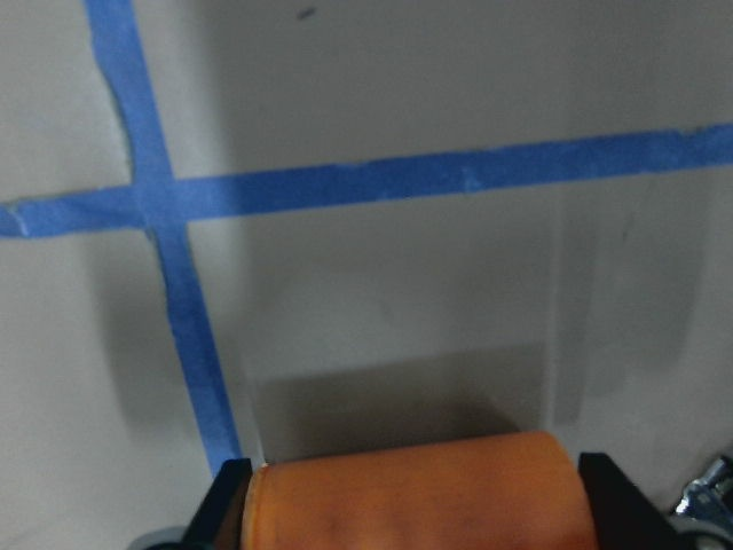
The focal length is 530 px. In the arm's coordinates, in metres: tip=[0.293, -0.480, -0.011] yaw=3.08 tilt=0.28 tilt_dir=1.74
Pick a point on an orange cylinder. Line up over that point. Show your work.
Orange cylinder: pixel (499, 492)
Where the gripper would land: (410, 467)
Gap right in the picture ≈ 0.017 m
Gap up in the picture ≈ 0.018 m (measured in the arm's xy plane; from this camera angle, the point appears below the landing spot)
Picture right, in the arm's axes = (cos(yaw), sin(yaw)) = (cos(3.08), sin(3.08)) = (-0.998, 0.062)
Picture up, in the arm's axes = (-sin(yaw), cos(yaw)) = (-0.062, -0.998)
Move = gap right × picture right + gap up × picture up = 0.017 × (-0.998, 0.062) + 0.018 × (-0.062, -0.998) = (-0.018, -0.017) m
Goal = tip + move = (0.293, -0.480) + (-0.018, -0.017) = (0.275, -0.497) m
Distance to move = √((-0.018)² + (-0.017)²) = 0.025 m
Already lined up (within 0.02 m)? 0.025 ≥ 0.02, so no
